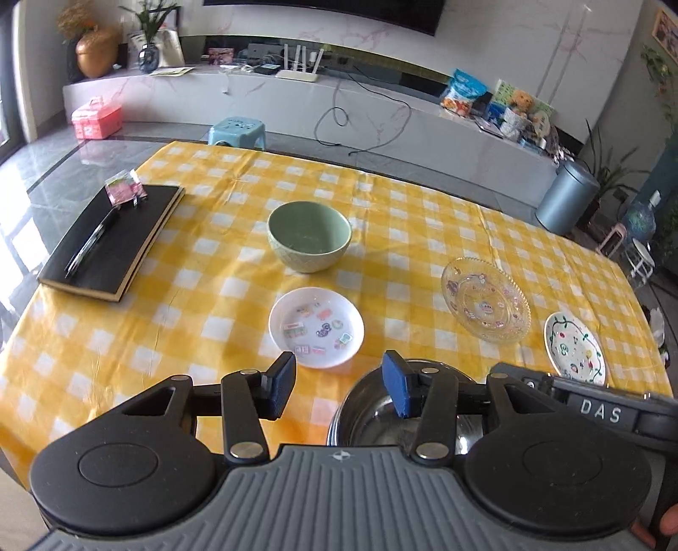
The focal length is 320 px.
Between the green bowl at [309, 235] and the small white plate at [317, 326], the more distant from the lens is the green bowl.
The white painted plate at [574, 350] appears at a camera distance of 378 mm.
The distance from the camera to the counter at [178, 339] is 286 mm.
Of point [584, 295] and the black notebook at [112, 242], the camera is closer to the black notebook at [112, 242].
Relative to the camera, point [493, 78] sits at a depth of 1306 mm.
As the crow flies, the white painted plate at [574, 350] to point [493, 78] is 1602 mm.
The range from the camera to point [419, 256] is 441 mm.
